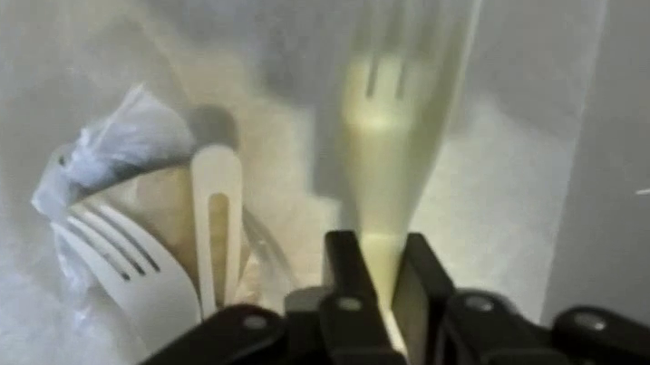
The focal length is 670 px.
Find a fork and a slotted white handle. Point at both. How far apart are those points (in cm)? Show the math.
Fork: at (140, 273), depth ≈ 19.1 cm
Slotted white handle: at (217, 169), depth ≈ 17.3 cm
Gap in the image plane ≈ 3.7 cm
Depth gap = 19.1 − 17.3 = 1.8 cm
Straight-line distance = √(gap in the image plane² + depth gap²) = √(3.7² + 1.8²) = 4.1 cm
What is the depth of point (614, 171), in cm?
17.1
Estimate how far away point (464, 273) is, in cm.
18.4
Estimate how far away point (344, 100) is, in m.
0.166
